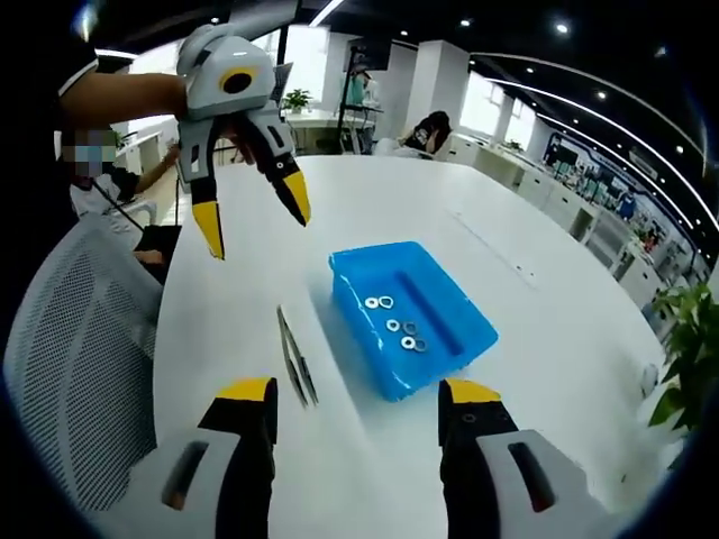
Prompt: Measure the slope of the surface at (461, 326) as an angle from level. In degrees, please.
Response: 83 degrees

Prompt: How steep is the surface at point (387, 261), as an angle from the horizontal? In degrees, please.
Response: 86 degrees

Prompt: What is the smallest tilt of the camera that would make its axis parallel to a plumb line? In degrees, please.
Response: 49 degrees

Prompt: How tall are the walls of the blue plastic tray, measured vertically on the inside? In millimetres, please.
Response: 50 millimeters

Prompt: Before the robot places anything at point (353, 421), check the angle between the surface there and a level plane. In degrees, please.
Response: 0 degrees

